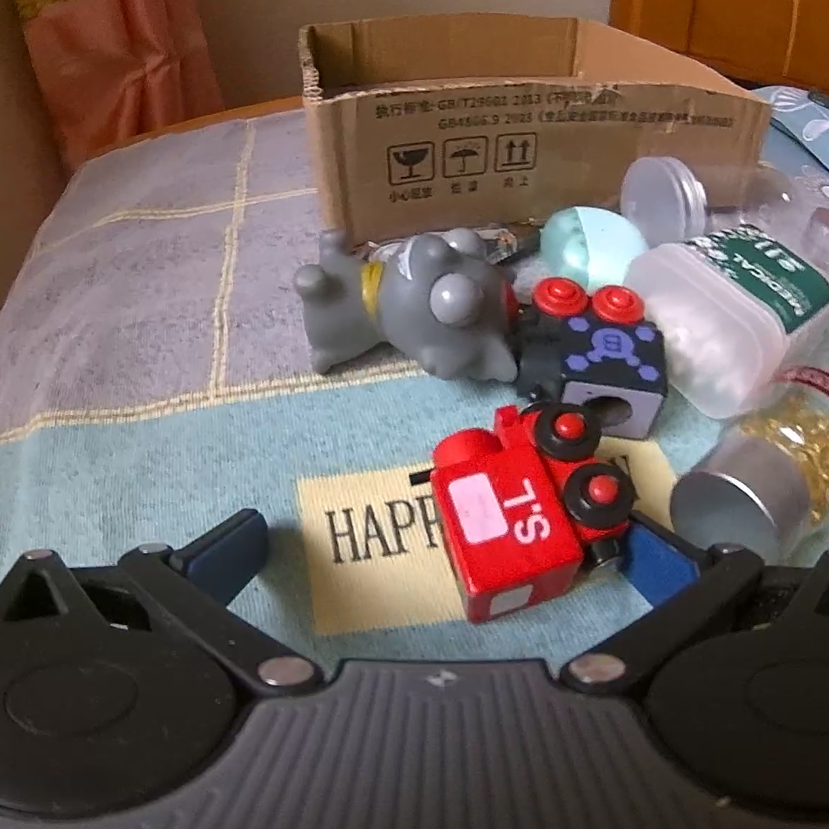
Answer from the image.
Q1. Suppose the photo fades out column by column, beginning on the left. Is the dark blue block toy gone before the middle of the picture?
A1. No.

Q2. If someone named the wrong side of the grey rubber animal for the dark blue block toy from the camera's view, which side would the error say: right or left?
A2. Left.

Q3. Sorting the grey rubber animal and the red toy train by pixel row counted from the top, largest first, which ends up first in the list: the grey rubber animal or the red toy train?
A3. The red toy train.

